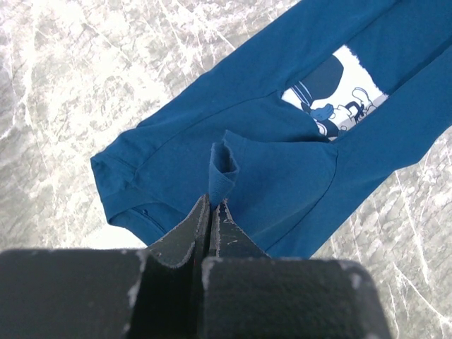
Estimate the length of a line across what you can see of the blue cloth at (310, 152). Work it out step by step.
True size ≈ 24.1 cm
Edges: (235, 50), (353, 210)
Size in the image = √((353 − 235)² + (210 − 50)²) = 199 px
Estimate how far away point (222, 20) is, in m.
0.351
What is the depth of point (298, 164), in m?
0.284
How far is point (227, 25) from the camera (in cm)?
35.0
